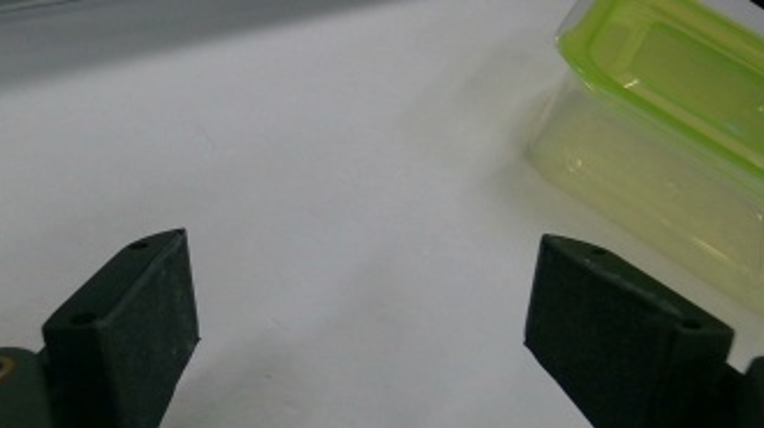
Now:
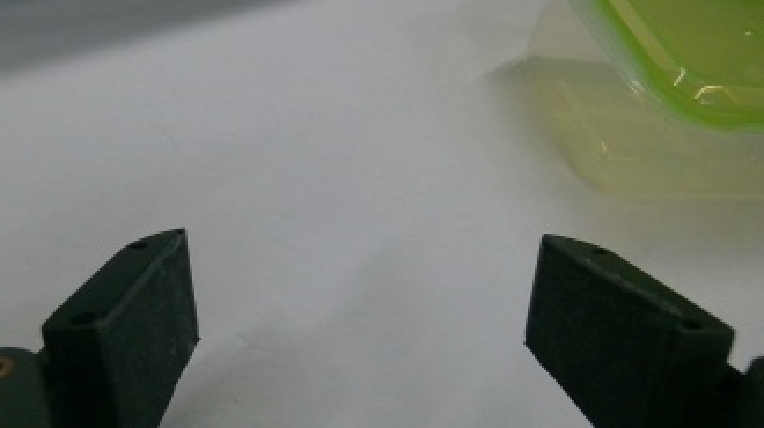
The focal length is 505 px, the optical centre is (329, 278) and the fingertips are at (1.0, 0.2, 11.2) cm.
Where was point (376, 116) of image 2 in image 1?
[384, 139]
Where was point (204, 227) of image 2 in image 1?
[208, 232]
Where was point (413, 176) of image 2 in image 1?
[418, 194]
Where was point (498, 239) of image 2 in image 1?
[499, 253]
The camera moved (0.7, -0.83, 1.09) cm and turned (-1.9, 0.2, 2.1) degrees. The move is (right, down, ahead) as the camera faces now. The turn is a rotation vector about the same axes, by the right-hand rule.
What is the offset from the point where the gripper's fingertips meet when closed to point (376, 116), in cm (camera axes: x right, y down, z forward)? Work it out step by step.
Match in image 1: (384, 139)
Lens distortion: small
Corrected for the turn = (384, 139) rotated by (1.9, -0.2, -2.1) degrees = (377, 119)
Shift in y = 119 - 116 = 3 px, too small to triangulate
Estimated depth ≈ 19.2 cm
Right of the camera = (x - centre x) * depth / focal length = (376 - 329) * 19.2 / 505 = 1.8 cm
Down from the camera = (y - centre y) * depth / focal length = (116 - 278) * 19.2 / 505 = -6.2 cm
Offset = (right, down, depth) - fingertips = (1.8, -6.2, 19.2) - (1.0, 0.2, 11.2) = (0.8, -6.4, 8.0) cm
Is that point where the fingertips would close? no
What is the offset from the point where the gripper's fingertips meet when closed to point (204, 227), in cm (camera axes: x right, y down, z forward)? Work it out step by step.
Match in image 1: (208, 232)
Lens distortion: small
Corrected for the turn = (208, 232) rotated by (1.9, -0.2, -2.1) degrees = (204, 220)
Shift in y = 220 - 227 = -7 px, too small to triangulate
Estimated depth ≈ 14.7 cm
Right of the camera = (x - centre x) * depth / focal length = (204 - 329) * 14.7 / 505 = -3.6 cm
Down from the camera = (y - centre y) * depth / focal length = (227 - 278) * 14.7 / 505 = -1.5 cm
Offset = (right, down, depth) - fingertips = (-3.6, -1.5, 14.7) - (1.0, 0.2, 11.2) = (-4.6, -1.7, 3.5) cm
Is that point where the fingertips would close? no
